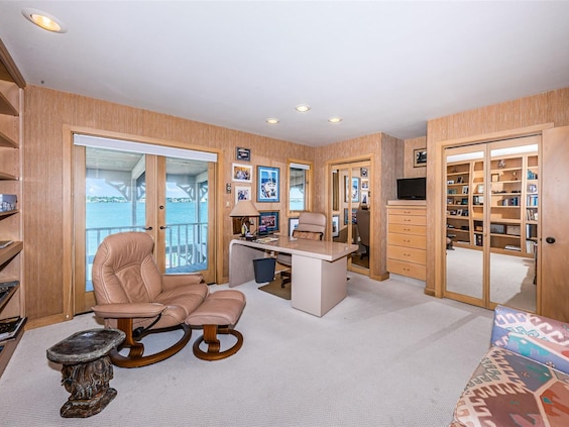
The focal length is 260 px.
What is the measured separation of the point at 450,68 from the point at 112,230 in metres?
4.11

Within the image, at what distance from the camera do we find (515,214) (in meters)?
2.95

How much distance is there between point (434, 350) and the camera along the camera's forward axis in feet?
7.45

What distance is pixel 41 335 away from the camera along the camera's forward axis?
269cm

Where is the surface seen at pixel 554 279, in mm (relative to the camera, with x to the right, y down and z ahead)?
(2710, 658, 2471)

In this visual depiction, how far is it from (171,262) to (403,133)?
4.27 metres

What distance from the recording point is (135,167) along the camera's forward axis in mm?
3498

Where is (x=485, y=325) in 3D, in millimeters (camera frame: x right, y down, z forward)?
(2207, 1225, 2731)

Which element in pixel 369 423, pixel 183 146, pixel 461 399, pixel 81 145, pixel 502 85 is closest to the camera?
pixel 461 399

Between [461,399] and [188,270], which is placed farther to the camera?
[188,270]

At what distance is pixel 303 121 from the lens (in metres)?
3.82

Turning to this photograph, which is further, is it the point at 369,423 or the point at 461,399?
the point at 369,423

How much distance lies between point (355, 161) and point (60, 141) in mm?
4206

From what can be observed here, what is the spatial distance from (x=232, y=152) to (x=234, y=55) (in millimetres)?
2235

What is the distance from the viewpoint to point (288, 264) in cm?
396

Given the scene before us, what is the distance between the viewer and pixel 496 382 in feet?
4.12

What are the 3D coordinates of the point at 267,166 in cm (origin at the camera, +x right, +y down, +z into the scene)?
(-29, -87, 479)

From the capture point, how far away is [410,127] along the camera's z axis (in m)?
3.98

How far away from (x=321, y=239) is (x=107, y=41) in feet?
11.4

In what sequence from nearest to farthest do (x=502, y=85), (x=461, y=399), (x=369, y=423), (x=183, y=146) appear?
1. (x=461, y=399)
2. (x=369, y=423)
3. (x=502, y=85)
4. (x=183, y=146)

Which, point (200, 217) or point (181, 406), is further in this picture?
point (200, 217)

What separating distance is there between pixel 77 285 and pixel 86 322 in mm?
461

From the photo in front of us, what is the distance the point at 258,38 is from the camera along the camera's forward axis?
1917 mm
